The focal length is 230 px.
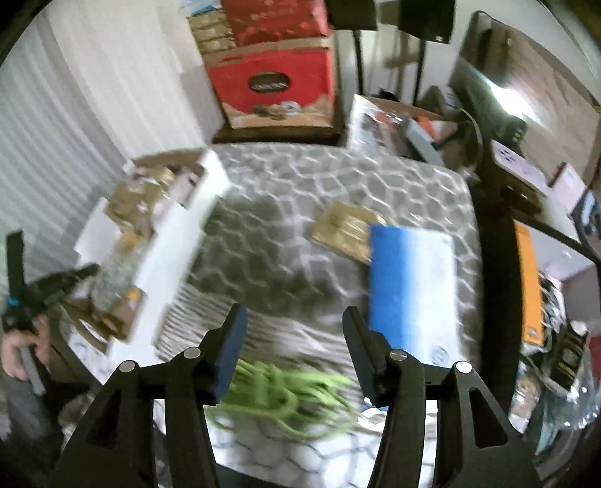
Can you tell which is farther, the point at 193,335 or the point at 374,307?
the point at 193,335

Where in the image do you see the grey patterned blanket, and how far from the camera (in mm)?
[301,233], 253 mm

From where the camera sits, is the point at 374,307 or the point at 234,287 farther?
the point at 234,287

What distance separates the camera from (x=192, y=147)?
0.596 meters

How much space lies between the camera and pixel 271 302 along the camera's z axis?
22.1 cm

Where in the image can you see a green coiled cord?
(286, 394)

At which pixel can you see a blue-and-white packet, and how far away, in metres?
(409, 285), 0.188 metres

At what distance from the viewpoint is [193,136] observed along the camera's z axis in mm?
579

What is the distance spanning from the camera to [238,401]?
0.164m

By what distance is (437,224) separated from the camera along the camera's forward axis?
237 millimetres

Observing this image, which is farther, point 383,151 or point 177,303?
point 383,151

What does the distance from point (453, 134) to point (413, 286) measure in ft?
2.062

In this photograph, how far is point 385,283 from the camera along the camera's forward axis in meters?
0.192

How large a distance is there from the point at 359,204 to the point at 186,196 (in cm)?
19.9

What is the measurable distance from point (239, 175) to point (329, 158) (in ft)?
0.421

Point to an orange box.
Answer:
(529,285)

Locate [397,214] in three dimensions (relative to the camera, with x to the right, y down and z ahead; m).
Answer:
(0.119, -0.041, 0.250)

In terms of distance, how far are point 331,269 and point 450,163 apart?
1.813 feet

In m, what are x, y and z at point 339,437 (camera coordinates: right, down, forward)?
(0.038, 0.167, 0.151)

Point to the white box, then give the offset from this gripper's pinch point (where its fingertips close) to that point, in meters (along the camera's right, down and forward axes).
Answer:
(180, 225), offset (-0.121, -0.061, 0.091)

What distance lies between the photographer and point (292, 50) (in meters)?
0.443

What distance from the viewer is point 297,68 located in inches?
18.20

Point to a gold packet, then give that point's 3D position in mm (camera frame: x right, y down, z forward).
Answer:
(344, 229), at (47, -19, 220)
